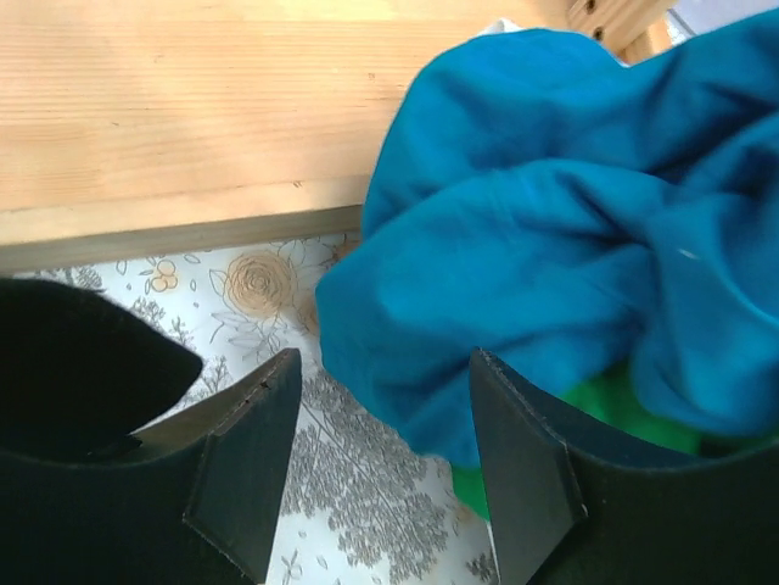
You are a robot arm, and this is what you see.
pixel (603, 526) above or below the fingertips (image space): below
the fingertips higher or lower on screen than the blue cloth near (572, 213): lower
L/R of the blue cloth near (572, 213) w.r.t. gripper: right
